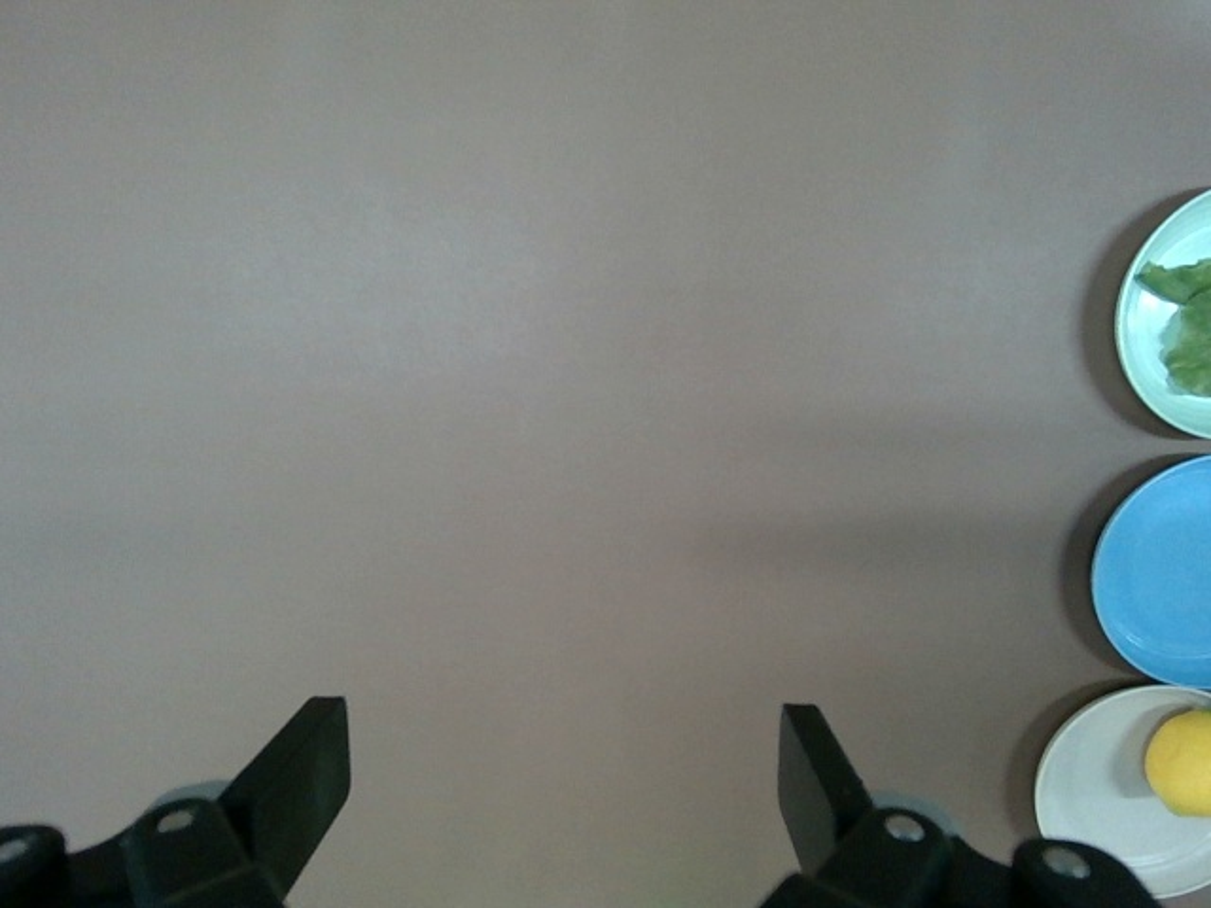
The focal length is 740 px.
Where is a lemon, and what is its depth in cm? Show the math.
Position in the image: (1183, 763)
Edges: (1176, 715), (1176, 814)
Size in the image = 814 − 715 = 99 px
Actual size ≈ 7.8 cm
Depth = focal length × actual size ÷ size in the image = 740 × 7.8 ÷ 99 = 58.3 cm
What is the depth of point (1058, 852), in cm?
9.6
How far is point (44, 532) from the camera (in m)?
0.638
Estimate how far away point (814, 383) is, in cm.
59.9
